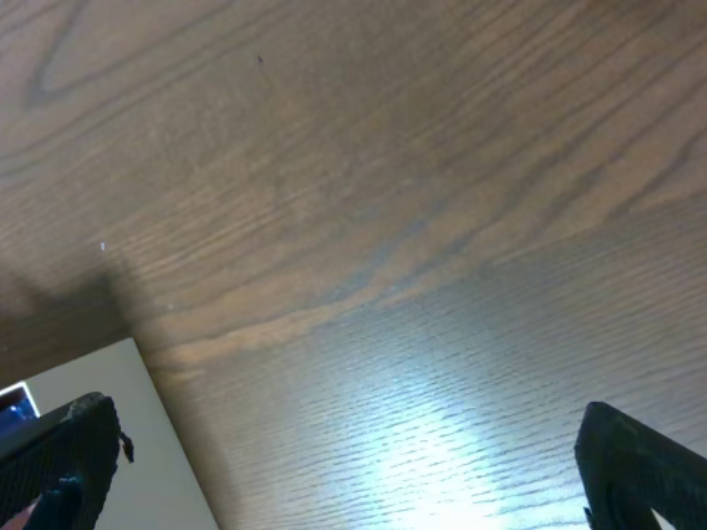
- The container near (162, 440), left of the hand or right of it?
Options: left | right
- left
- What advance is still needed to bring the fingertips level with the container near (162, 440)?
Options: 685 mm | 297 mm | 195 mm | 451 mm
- 195 mm
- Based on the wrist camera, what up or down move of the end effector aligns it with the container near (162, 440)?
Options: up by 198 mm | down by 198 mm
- down by 198 mm
